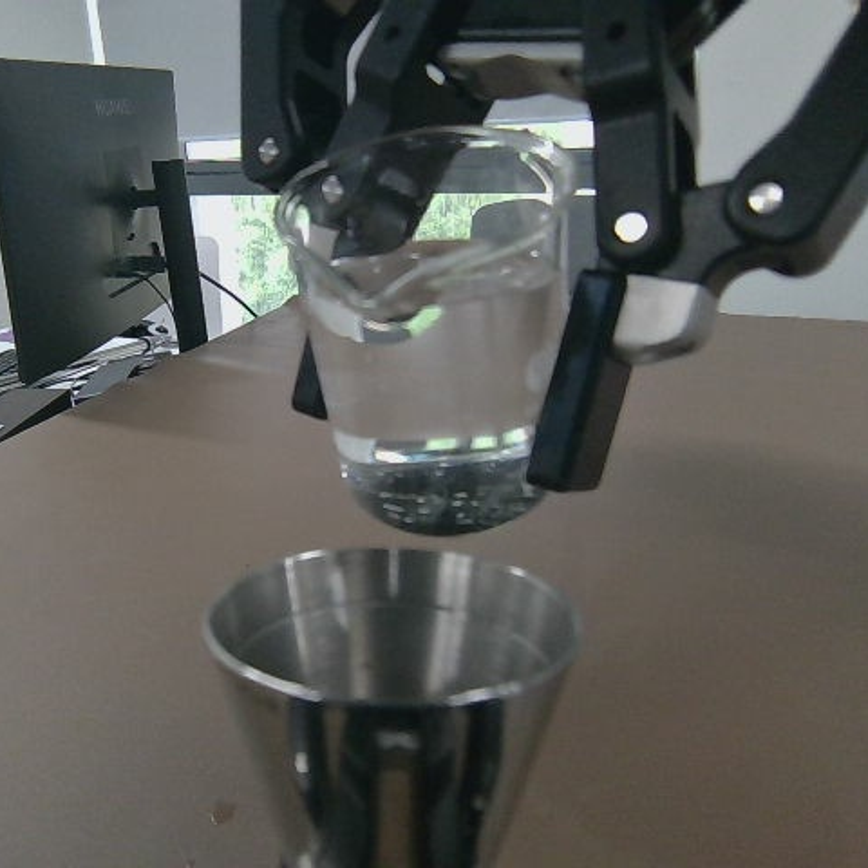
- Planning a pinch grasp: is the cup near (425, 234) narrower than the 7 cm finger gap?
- Yep
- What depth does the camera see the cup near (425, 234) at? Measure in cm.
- 15.1 cm
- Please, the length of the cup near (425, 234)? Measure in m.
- 0.076 m
